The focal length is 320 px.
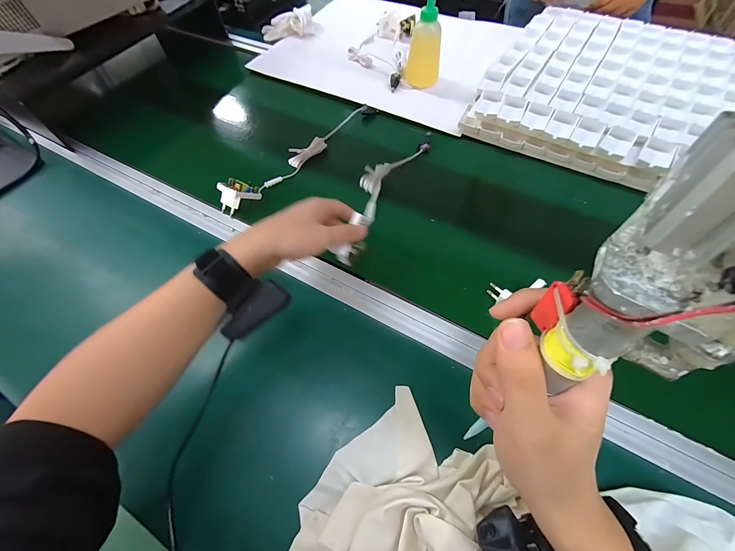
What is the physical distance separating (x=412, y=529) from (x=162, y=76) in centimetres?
123.8

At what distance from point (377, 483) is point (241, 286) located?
0.236 m

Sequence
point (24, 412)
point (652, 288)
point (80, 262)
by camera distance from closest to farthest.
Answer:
point (652, 288), point (24, 412), point (80, 262)

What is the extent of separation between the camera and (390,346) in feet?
1.683

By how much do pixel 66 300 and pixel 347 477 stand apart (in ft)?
1.557

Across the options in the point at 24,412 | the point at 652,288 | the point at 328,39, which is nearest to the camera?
the point at 652,288

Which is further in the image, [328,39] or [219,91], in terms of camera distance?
[219,91]

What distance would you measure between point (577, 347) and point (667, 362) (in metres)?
0.031

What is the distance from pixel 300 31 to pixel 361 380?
81.8cm

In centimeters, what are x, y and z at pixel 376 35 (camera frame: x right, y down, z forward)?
(2.2, -58.0, 76.4)

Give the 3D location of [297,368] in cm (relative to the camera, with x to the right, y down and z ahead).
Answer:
(-10.1, 13.4, 45.2)

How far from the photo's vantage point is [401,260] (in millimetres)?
703

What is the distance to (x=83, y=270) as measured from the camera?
0.478 meters

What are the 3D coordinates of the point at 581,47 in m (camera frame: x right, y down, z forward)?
(0.429, -0.454, 0.630)

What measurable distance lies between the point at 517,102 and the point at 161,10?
0.750m

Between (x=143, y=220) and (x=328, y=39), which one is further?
(x=328, y=39)

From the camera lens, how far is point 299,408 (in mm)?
438

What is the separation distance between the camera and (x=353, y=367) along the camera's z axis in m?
0.493

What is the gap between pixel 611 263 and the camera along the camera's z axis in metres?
0.121

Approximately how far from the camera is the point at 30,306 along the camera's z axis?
457 mm

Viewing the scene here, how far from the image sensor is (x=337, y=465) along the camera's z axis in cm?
32.1

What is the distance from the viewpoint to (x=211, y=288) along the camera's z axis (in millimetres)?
298

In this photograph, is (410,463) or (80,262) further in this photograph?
(80,262)
